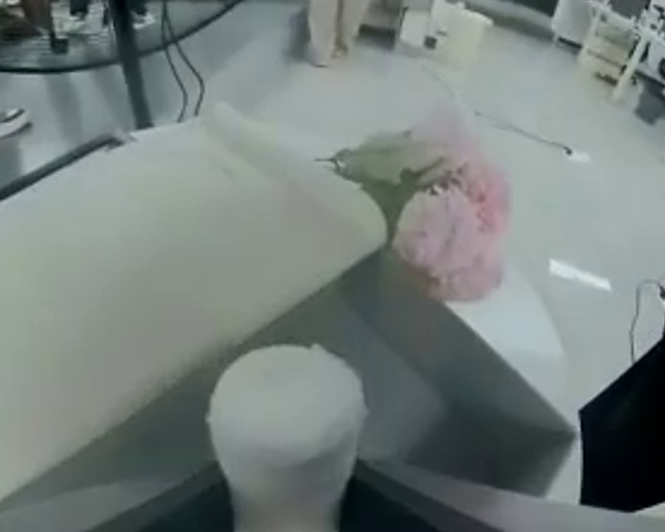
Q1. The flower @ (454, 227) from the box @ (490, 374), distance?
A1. 7.1 cm

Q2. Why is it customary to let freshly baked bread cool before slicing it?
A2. Cooling allows the interior to set, so that the bread slices cleanly and does not become gummy.

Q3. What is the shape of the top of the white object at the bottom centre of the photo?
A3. Rounded, like a dome

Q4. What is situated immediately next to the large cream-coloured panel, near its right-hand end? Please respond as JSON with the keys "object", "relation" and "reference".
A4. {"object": "flowers", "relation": "next to", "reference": "cream-coloured panel"}

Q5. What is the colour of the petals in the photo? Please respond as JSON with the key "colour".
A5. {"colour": "pink"}

